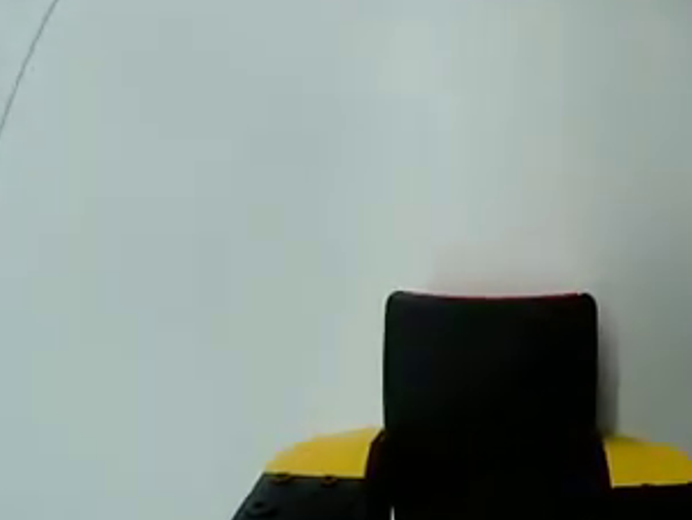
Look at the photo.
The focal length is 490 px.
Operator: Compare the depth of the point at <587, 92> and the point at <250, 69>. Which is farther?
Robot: the point at <250, 69>
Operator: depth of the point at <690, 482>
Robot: 0.066 m
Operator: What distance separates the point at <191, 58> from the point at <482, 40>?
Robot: 0.133 m
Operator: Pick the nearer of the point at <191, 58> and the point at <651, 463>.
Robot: the point at <651, 463>
